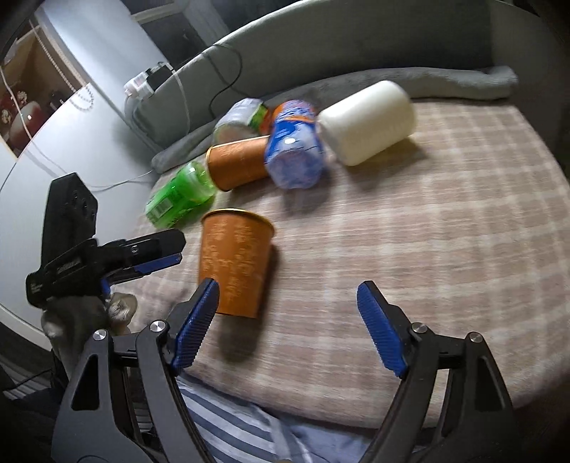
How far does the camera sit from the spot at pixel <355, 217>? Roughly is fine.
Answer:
21 centimetres
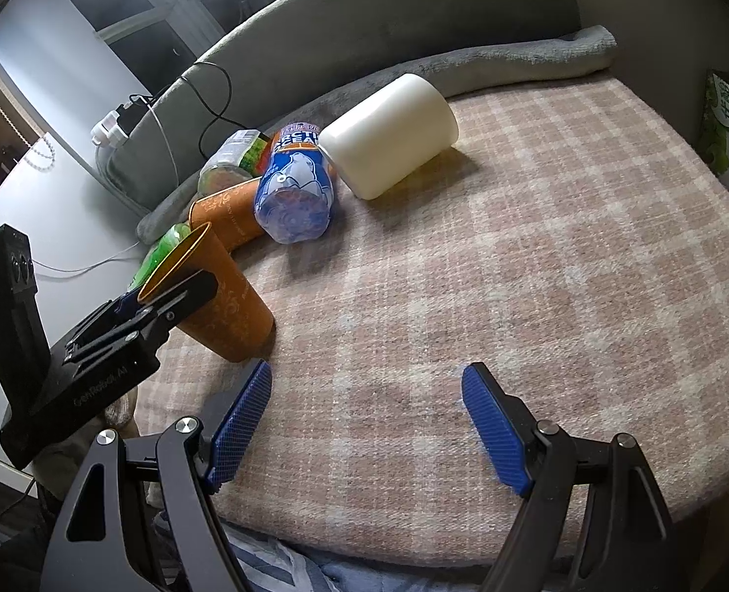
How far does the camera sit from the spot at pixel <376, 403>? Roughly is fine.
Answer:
16 centimetres
